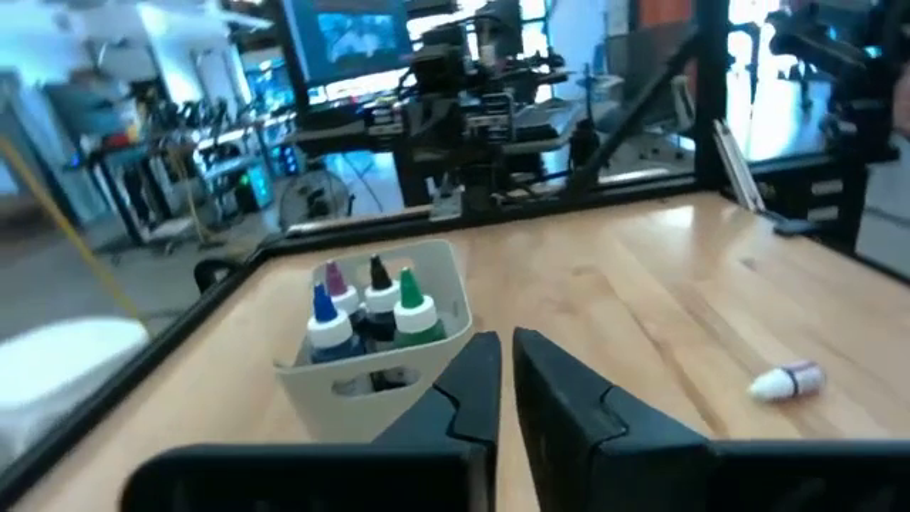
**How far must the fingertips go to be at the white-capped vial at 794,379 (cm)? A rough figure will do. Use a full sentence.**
The white-capped vial at 794,379 sits 29 cm from the gripper's fingertips.

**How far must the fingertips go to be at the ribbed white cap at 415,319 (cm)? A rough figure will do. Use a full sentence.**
The ribbed white cap at 415,319 sits 18 cm from the gripper's fingertips.

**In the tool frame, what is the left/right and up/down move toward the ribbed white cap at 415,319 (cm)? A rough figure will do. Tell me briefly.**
Move 4 cm to the left and 8 cm down.

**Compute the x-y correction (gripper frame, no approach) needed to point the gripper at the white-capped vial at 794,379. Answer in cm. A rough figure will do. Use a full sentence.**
Move the gripper 21 cm to the right and 12 cm down.

